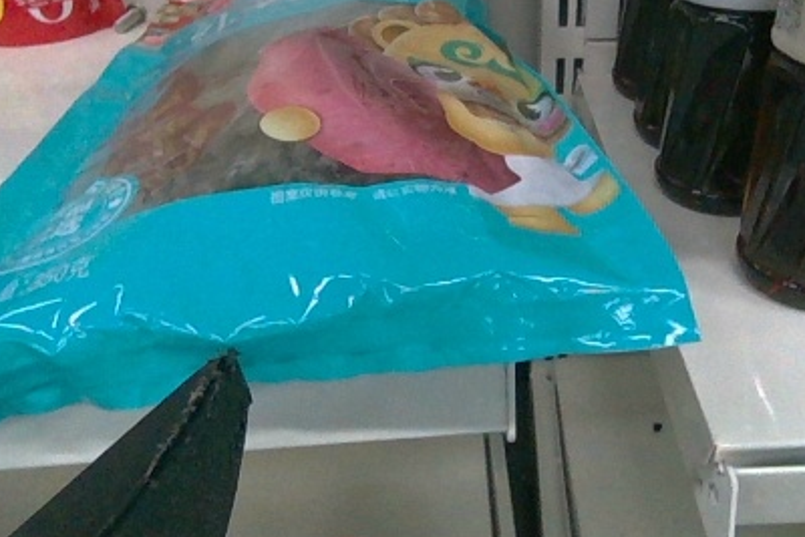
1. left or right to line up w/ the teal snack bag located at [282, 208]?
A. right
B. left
B.
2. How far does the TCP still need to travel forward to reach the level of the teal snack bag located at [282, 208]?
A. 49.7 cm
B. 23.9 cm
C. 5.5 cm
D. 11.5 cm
D.
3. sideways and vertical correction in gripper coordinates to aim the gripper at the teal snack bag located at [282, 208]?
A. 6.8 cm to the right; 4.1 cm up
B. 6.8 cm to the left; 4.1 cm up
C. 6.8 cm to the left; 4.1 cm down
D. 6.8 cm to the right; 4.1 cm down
C.
